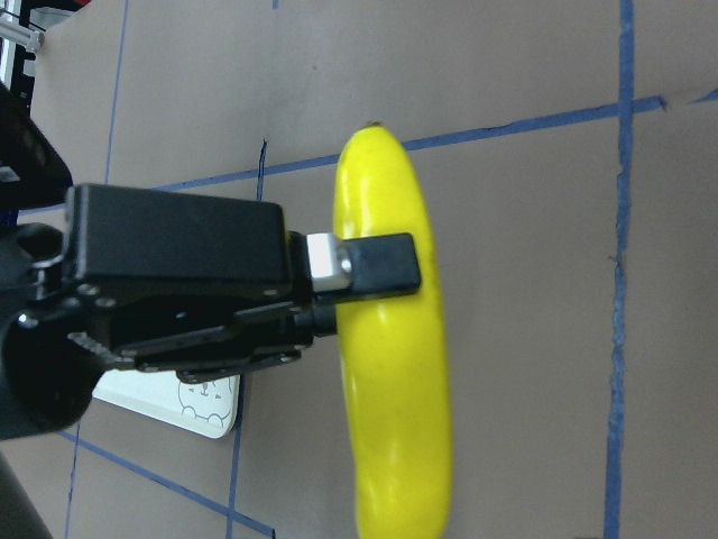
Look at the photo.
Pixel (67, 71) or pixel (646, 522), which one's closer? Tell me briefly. That's pixel (646, 522).
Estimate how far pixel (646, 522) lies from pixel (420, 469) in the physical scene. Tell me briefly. The distance is about 23.4 cm.
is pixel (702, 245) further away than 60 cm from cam no
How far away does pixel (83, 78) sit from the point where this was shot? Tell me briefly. 99.0 cm, roughly.
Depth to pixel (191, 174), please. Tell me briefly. Roughly 72.2 cm.
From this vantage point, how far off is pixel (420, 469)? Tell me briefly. The depth is 20.0 cm.
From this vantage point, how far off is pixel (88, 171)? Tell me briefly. That's 93.1 cm.
